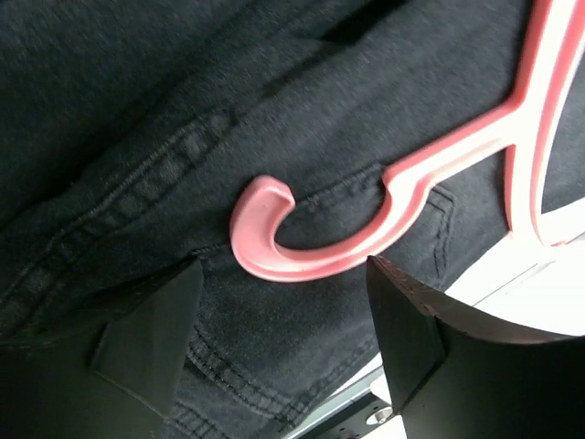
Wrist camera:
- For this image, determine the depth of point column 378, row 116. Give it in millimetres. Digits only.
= 112
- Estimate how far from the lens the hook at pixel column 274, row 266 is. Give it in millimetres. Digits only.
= 133
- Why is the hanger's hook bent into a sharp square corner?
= The hook isn't square; it curves round in a smooth bend.
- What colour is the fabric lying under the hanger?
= The fabric is black.
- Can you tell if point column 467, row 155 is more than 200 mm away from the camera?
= No
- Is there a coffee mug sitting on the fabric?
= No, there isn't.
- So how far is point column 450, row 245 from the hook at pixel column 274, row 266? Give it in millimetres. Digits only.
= 100
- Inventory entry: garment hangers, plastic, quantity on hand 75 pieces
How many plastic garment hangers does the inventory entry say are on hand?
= The entry lists 75 pieces on hand.
